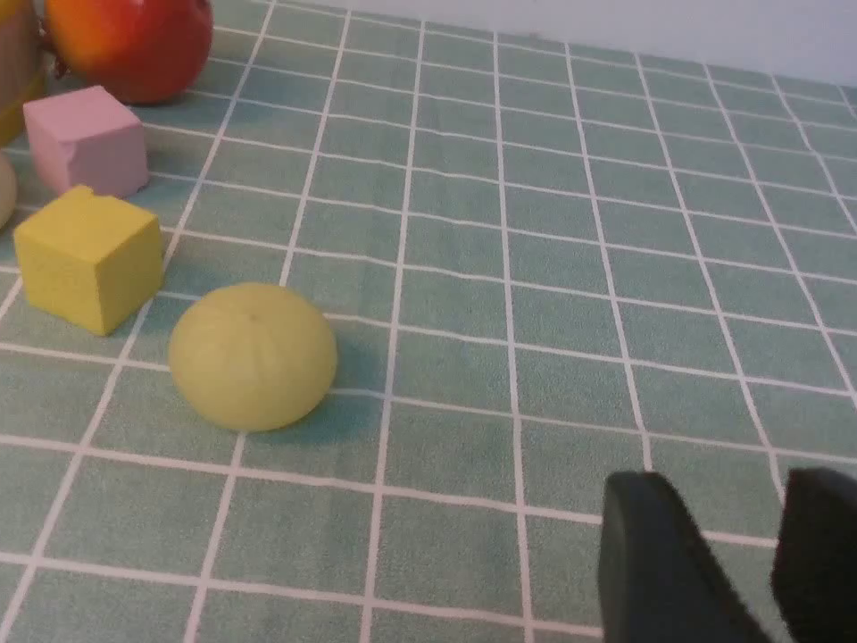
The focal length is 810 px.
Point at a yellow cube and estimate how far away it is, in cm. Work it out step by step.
Pixel: (88, 254)
Endpoints: (19, 225), (158, 289)
Span in pixels = sqrt((158 - 19)^2 + (289 - 225)^2) = 153 px
True span ≈ 5.4 cm
Distance = focal length * true span / span in pixels = 810 * 5.4 / 153 = 28.6 cm
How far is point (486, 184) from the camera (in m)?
0.412
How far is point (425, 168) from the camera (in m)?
0.415
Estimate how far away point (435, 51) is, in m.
0.514
